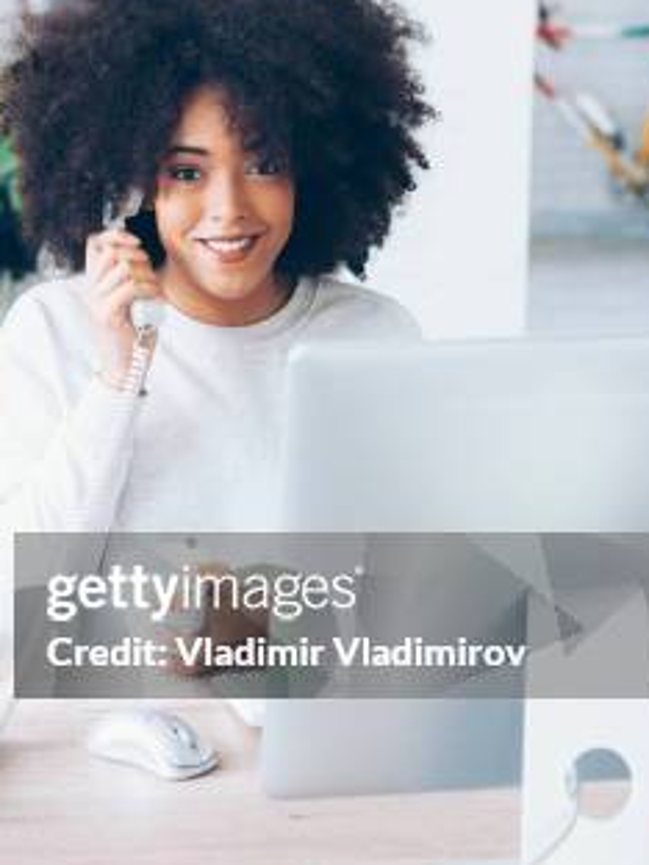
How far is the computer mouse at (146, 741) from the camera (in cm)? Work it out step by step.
Edge pixels: (96, 721), (219, 763)
Physical size ≈ 9.8 cm
Apparent size = √((219 - 96)² + (763 - 721)²) = 130 px
Focal length ≈ 2070 px
Depth = focal length × physical size / apparent size = 2070 × 9.8 / 130 = 156.0 cm
